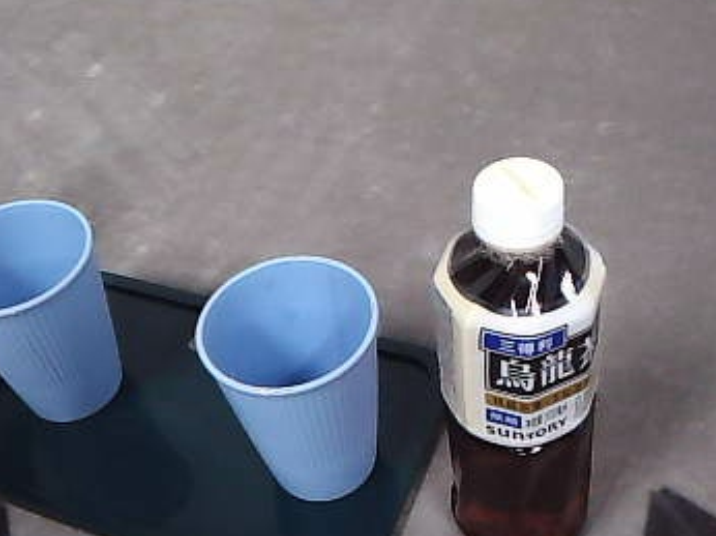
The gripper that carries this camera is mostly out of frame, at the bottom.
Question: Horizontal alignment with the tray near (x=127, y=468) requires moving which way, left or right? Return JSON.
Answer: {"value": "left"}

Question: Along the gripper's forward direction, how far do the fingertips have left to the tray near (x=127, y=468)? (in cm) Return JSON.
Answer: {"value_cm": 33.2}

